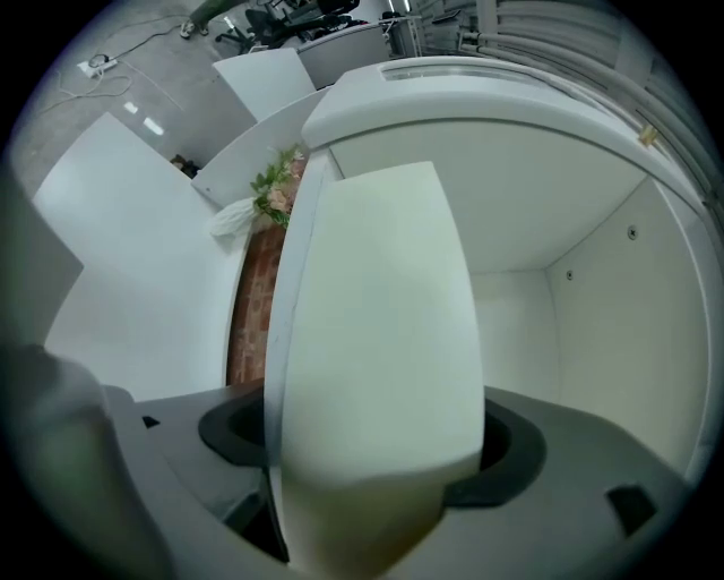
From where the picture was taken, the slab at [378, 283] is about 0.064 m away.
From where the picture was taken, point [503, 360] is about 0.203 m away.
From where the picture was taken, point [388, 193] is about 0.077 m away.
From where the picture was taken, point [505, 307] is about 0.221 m away.
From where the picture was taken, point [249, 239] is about 0.497 m away.
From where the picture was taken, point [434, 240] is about 0.063 m away.
